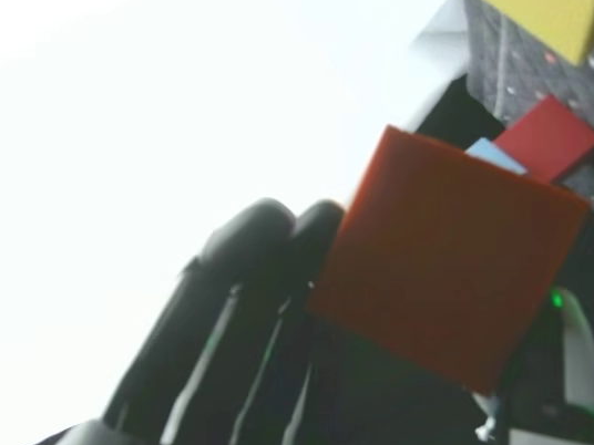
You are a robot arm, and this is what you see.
For this photo, is the point at (573, 114) or the point at (183, 53) closer to the camera?
=> The point at (573, 114).
Could you check which is nearer to the camera, the point at (573, 164) or the point at (574, 72)?
=> The point at (574, 72).
depth of the point at (563, 91)
=> About 23.1 cm.
